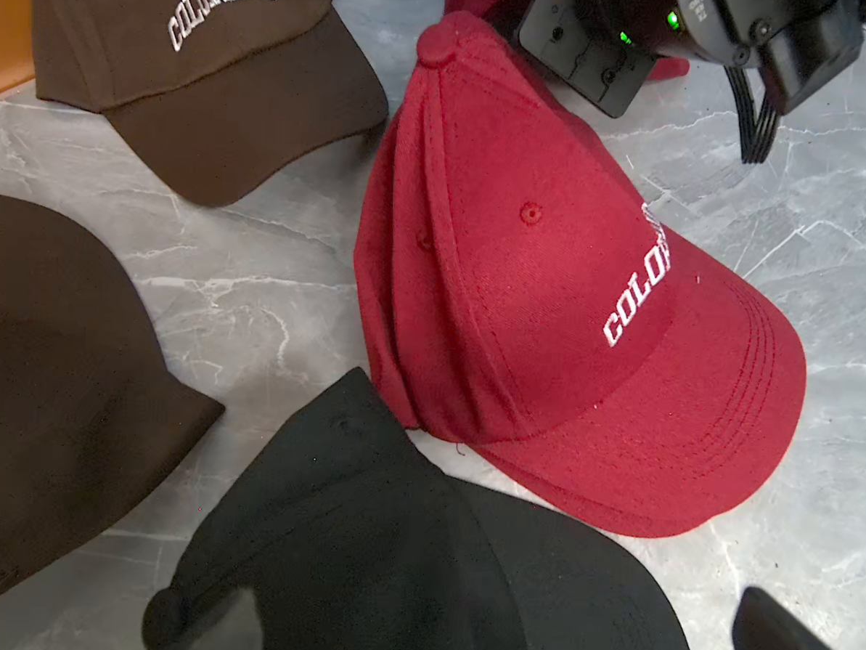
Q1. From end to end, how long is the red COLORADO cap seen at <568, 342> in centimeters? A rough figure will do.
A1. 22

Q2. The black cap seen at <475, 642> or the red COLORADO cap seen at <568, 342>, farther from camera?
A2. red COLORADO cap

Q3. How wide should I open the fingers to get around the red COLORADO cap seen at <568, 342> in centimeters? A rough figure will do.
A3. 14

